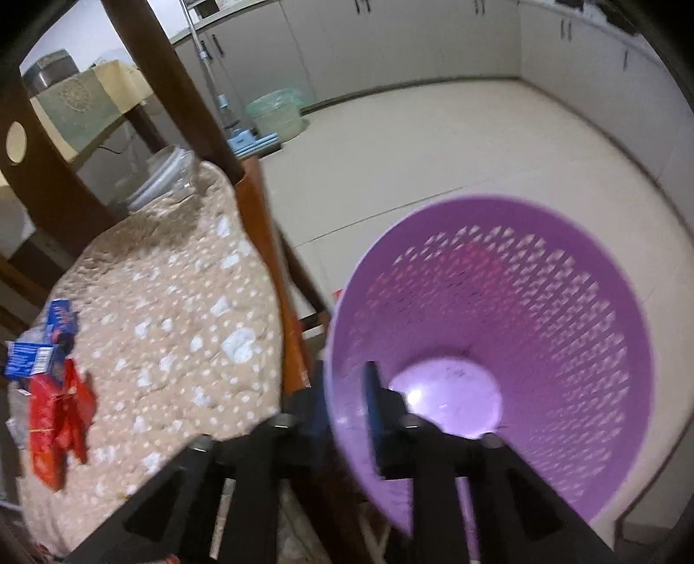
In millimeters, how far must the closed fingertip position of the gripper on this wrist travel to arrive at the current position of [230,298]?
74

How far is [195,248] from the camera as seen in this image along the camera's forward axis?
0.177m

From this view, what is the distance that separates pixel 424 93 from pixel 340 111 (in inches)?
19.76

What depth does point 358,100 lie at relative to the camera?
1.190 meters

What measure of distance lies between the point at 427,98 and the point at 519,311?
58.11 inches

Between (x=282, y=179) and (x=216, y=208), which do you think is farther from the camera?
(x=282, y=179)

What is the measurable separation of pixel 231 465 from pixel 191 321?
0.108 m

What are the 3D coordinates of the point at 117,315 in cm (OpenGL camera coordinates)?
(-20.1, -1.5, -17.7)

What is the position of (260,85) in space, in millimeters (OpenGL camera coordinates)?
(-414, 1087, -987)

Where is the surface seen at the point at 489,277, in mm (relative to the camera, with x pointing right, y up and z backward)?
(97, 14, -157)

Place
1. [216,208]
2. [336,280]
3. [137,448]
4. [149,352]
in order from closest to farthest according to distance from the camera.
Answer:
[137,448] → [149,352] → [216,208] → [336,280]

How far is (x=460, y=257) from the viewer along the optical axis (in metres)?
0.154

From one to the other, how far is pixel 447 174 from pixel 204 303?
34.04 inches

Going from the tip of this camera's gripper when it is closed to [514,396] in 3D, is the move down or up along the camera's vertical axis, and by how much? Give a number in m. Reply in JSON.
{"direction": "down", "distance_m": 0.035}

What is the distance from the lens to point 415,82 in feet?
3.822

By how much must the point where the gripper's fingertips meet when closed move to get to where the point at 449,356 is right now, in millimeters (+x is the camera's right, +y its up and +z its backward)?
(82, -8, -62)

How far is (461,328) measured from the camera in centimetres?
18.1

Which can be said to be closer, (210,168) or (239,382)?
(239,382)

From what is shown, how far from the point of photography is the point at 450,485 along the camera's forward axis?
48 millimetres

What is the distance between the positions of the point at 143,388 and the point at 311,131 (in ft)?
4.263

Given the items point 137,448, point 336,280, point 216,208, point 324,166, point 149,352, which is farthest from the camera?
point 324,166

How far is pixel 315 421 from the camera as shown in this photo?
0.076 meters

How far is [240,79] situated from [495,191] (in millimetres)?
1262

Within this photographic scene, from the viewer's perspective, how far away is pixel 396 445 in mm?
69

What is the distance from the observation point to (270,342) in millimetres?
131

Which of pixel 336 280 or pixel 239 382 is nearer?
pixel 239 382

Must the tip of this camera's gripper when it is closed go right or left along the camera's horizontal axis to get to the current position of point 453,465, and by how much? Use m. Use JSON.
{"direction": "right", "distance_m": 0.028}
